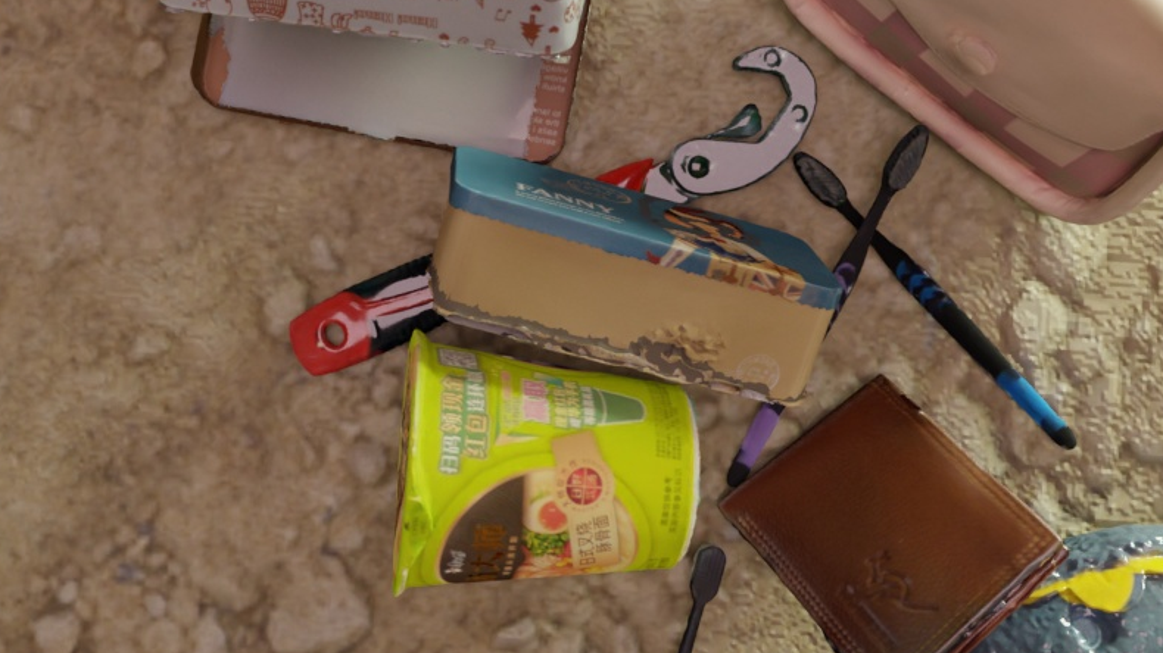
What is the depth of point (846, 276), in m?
0.61
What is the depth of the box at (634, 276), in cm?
57.9
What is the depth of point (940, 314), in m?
0.62
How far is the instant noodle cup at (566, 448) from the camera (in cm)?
58.3
